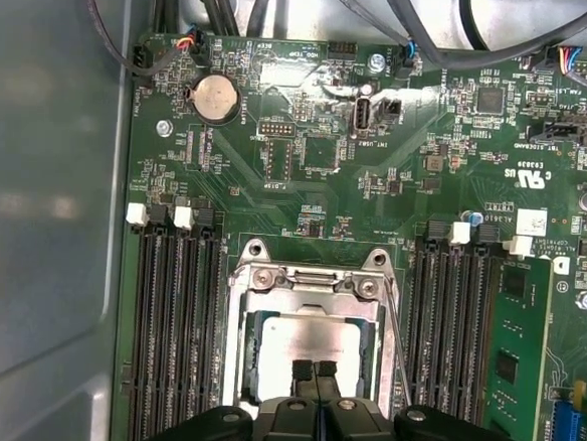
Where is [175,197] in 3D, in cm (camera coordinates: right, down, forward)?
(-5.4, -1.0, 18.4)

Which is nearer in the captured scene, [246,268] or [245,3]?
[246,268]

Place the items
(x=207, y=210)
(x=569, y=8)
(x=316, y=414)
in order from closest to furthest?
(x=316, y=414)
(x=207, y=210)
(x=569, y=8)

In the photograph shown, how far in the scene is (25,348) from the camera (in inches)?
5.08

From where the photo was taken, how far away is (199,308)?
182mm

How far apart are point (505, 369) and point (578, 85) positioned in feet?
0.419

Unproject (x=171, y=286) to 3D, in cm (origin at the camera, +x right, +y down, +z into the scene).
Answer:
(-5.6, 3.0, 18.1)

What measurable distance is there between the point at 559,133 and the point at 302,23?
127mm

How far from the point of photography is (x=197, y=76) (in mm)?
183

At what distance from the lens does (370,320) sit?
17.4cm

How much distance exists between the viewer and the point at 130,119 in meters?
0.184

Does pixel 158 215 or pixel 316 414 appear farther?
pixel 158 215

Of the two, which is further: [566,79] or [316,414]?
[566,79]

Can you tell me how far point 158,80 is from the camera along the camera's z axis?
0.604 feet

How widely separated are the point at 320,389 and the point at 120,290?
0.347 feet

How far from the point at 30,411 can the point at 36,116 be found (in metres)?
0.099

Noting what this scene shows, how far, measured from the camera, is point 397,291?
17.8cm

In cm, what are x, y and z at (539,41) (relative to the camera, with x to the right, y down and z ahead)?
(10.3, -7.5, 16.7)

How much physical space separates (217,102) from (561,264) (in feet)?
0.554

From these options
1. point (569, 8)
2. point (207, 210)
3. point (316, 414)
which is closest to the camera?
point (316, 414)

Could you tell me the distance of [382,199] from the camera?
0.589ft

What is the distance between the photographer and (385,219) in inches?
7.06

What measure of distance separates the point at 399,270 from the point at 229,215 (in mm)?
80
